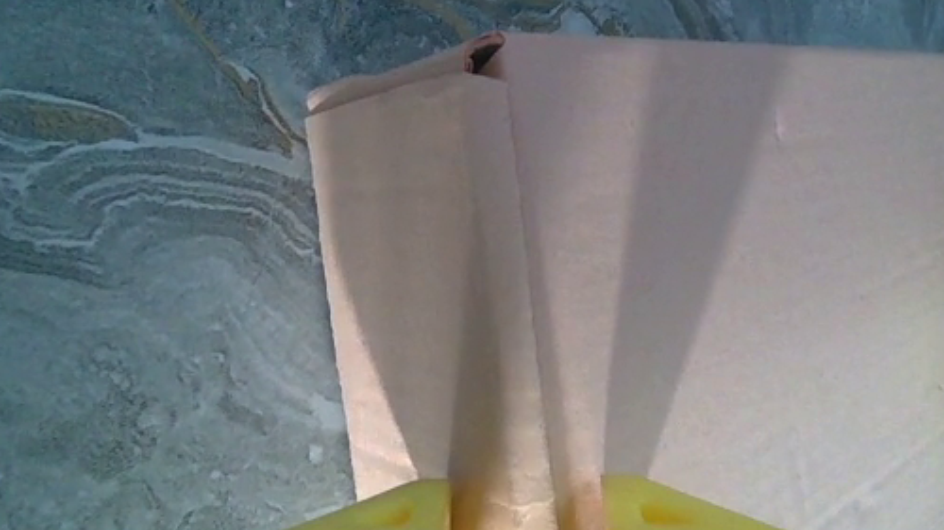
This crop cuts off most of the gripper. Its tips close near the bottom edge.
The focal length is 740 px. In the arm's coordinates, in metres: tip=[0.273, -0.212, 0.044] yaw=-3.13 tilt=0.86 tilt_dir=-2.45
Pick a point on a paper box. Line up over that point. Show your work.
Paper box: at (674, 261)
Where the gripper would land: (519, 521)
Offset right in the picture ≈ 0.021 m
Offset up in the picture ≈ 0.033 m
Picture right, in the arm's axes = (cos(yaw), sin(yaw)) = (cos(-3.13), sin(-3.13)) = (-1.000, -0.012)
Picture up, in the arm's axes = (-sin(yaw), cos(yaw)) = (0.012, -1.000)
Move = offset right × picture right + offset up × picture up = 0.021 × (-1.000, -0.012) + 0.033 × (0.012, -1.000) = (-0.021, -0.033) m
Target = tip + move = (0.273, -0.212) + (-0.021, -0.033) = (0.252, -0.245) m
Length of the move = √((-0.021)² + (-0.033)²) = 0.039 m
Already lined up (within 0.02 m)? 0.039 ≥ 0.02, so no
